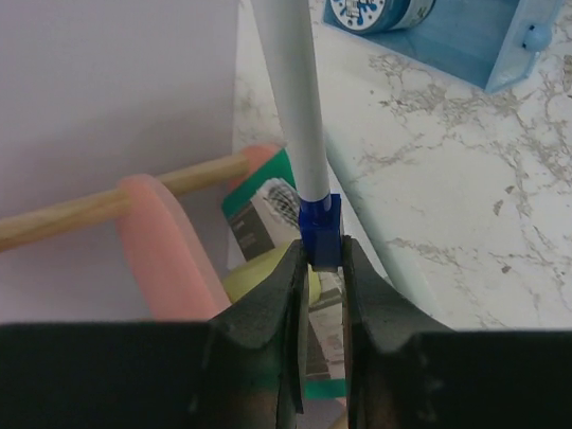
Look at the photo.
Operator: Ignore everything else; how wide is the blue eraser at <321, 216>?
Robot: I'd say 1.2 centimetres.
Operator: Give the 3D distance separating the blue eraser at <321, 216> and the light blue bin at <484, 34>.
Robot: About 28.7 centimetres, straight-line.
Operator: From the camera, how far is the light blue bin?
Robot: 33.9 centimetres.
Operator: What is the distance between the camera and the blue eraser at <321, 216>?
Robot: Depth: 12.2 centimetres.
